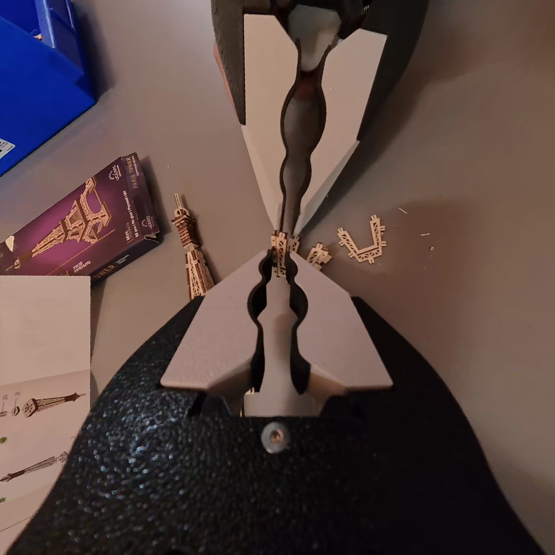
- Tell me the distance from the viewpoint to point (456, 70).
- 0.159 meters
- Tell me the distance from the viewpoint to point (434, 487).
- 0.043 meters
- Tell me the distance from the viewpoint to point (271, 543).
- 0.037 meters
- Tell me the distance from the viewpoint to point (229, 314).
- 0.087 meters
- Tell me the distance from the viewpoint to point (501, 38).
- 0.154 meters
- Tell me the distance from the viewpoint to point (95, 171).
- 0.250 meters
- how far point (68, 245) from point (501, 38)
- 0.375 meters
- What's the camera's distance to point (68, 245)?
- 0.221 meters
